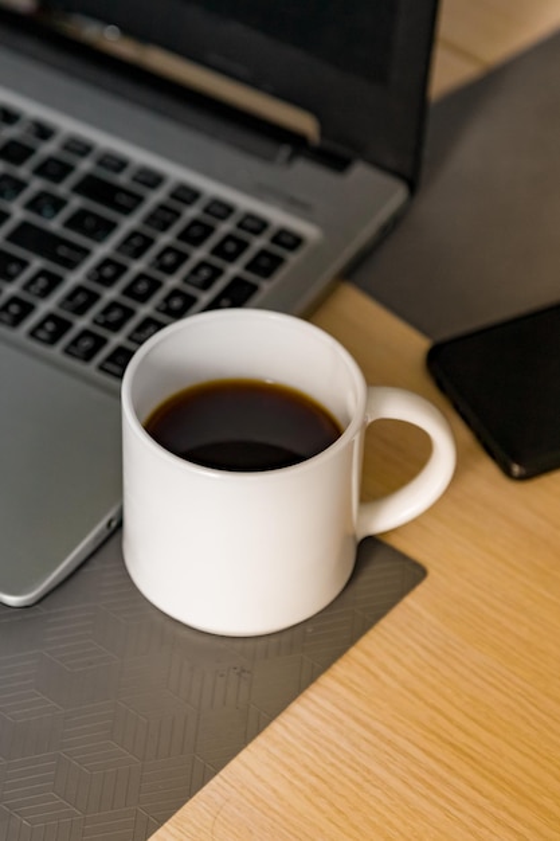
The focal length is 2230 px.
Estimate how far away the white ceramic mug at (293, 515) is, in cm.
77.6
